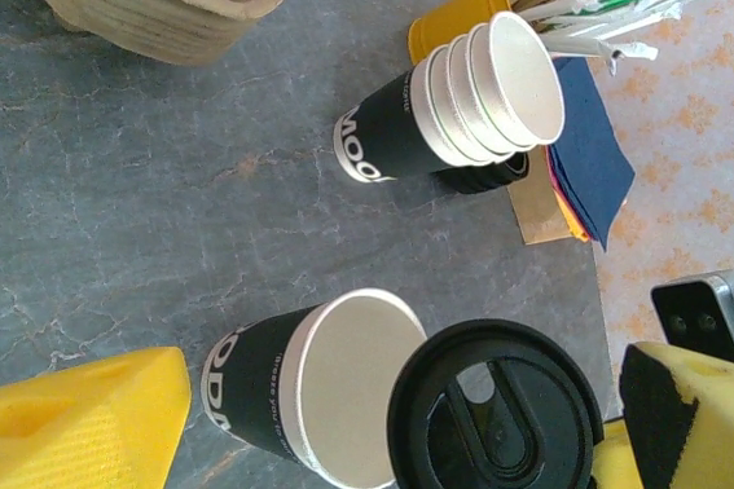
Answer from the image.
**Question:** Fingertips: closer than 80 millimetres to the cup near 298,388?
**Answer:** Nope

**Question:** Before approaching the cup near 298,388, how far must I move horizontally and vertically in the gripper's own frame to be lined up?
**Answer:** Left: 42 millimetres; down: 93 millimetres

